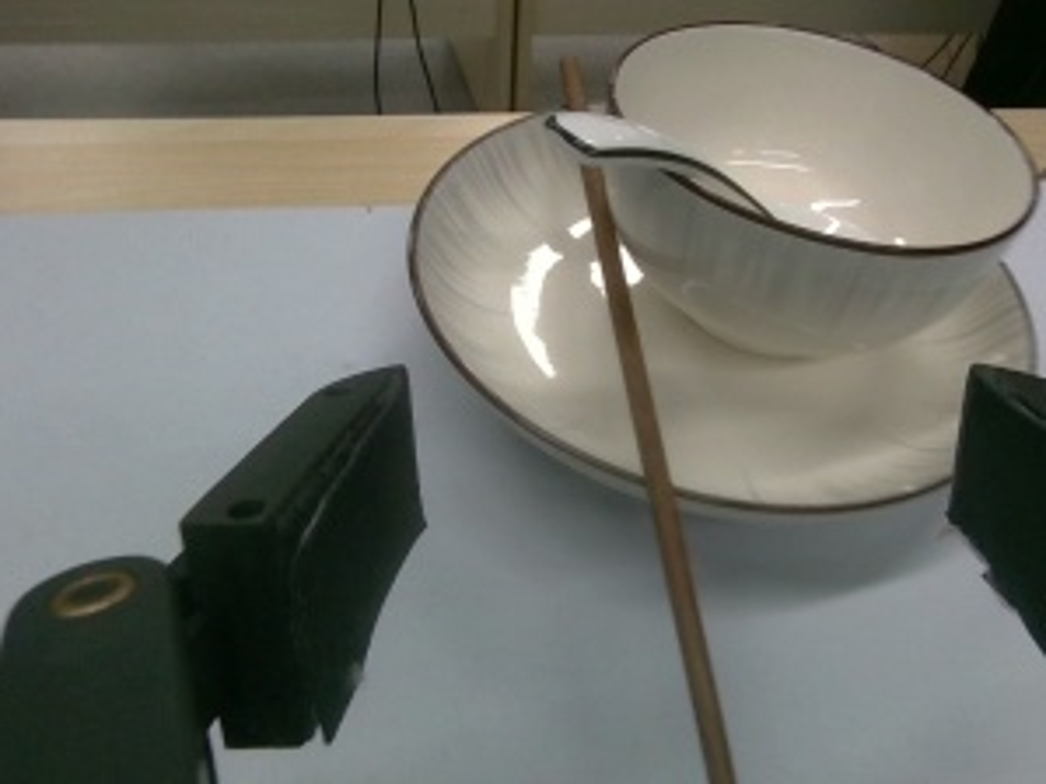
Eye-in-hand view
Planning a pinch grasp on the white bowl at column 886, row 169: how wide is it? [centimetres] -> 10.9 cm
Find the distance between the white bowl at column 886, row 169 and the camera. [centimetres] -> 23.4 cm
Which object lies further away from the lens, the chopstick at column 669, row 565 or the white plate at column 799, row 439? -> The white plate
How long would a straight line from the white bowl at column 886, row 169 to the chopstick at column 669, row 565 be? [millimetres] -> 149 mm
